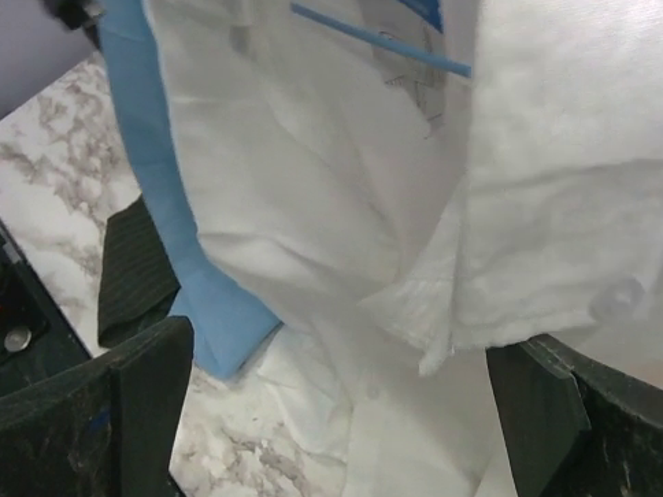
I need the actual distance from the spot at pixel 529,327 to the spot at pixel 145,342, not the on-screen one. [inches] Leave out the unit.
3.3
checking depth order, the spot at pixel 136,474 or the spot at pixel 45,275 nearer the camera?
spot at pixel 136,474
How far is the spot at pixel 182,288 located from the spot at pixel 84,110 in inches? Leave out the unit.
13.6
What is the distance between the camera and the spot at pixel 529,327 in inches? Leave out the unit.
4.6
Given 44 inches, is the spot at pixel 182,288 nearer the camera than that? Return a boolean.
true
